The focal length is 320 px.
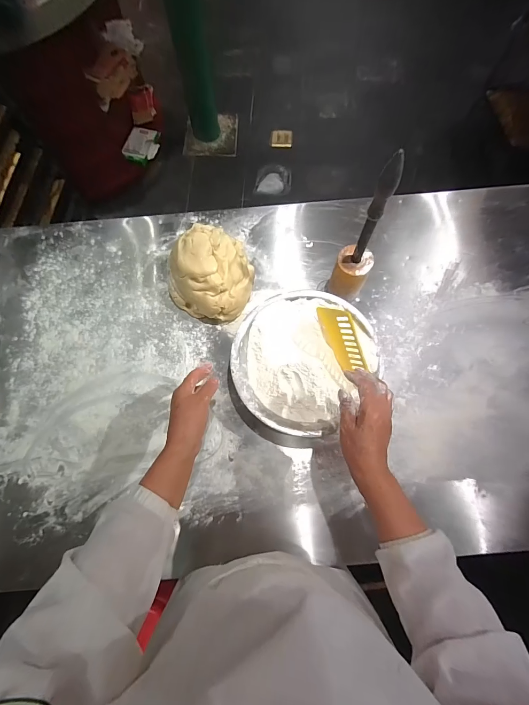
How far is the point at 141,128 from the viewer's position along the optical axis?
5.934 ft

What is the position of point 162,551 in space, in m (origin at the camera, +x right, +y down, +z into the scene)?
(-0.121, 0.235, 0.371)

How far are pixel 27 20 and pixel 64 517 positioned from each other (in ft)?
4.990

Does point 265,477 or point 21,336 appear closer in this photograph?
point 265,477

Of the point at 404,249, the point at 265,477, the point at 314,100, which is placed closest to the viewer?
the point at 265,477

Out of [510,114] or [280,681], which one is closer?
[280,681]

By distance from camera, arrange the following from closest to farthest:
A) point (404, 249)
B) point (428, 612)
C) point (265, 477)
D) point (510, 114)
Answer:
point (428, 612) → point (265, 477) → point (404, 249) → point (510, 114)

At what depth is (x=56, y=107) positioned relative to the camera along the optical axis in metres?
1.275

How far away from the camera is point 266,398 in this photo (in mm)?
623

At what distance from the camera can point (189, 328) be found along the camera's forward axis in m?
0.721

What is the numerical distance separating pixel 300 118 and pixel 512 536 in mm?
2237

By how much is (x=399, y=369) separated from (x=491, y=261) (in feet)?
1.186

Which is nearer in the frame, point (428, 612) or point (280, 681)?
point (280, 681)

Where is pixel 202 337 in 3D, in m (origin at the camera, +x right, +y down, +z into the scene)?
(-0.140, -0.033, 0.714)

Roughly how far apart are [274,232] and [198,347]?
0.347 meters

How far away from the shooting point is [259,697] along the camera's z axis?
184 mm

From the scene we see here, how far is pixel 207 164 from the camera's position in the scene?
186.9cm

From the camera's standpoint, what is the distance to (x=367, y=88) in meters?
1.999

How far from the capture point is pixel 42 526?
0.604 metres

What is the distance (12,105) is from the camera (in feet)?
3.774

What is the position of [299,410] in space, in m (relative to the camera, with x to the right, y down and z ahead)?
(0.065, 0.111, 0.611)

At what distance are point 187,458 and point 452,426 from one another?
1.774 feet

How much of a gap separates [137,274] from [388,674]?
77.9 cm
